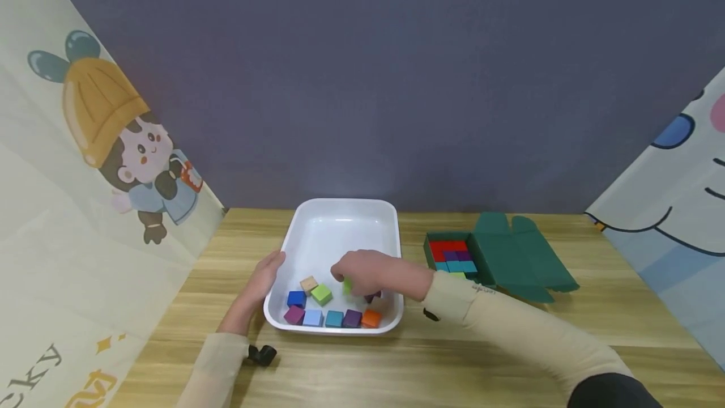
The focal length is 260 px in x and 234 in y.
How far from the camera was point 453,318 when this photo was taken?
0.34m

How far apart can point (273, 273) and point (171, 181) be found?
1.012 feet

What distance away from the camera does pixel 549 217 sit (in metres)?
0.73

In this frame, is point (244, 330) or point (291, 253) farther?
point (291, 253)

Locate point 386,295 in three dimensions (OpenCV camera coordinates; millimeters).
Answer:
(56, 208, 545)

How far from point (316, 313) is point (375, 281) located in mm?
175

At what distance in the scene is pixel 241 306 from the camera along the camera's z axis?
45.3cm

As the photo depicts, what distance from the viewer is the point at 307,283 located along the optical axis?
1.783 feet

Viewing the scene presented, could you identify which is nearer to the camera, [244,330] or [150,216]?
[244,330]

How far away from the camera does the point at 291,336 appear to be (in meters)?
0.49

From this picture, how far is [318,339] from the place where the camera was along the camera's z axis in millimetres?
487

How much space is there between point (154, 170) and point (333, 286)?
43.4 cm

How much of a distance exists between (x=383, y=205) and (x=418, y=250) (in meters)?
0.15

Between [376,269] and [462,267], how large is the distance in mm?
253

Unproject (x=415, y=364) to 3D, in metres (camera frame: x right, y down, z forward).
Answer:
(0.095, 0.303, 0.450)

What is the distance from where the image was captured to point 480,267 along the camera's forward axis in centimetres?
55.3

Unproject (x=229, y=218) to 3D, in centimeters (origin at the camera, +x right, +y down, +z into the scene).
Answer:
(-36.1, 4.4, 73.5)

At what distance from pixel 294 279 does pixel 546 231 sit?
65.7 cm

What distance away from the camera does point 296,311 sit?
0.50 m

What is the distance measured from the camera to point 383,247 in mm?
579
